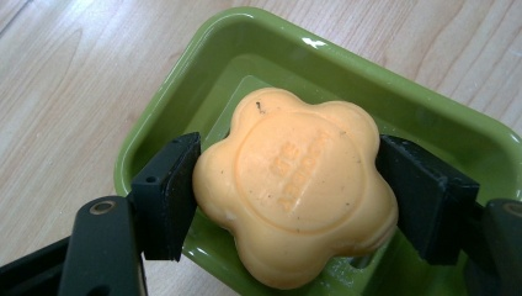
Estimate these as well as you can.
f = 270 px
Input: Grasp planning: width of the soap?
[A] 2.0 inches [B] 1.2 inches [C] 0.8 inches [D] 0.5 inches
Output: [A] 2.0 inches
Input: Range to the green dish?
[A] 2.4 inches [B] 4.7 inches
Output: [B] 4.7 inches
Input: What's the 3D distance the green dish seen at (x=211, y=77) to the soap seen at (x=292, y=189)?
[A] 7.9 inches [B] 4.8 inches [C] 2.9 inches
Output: [C] 2.9 inches
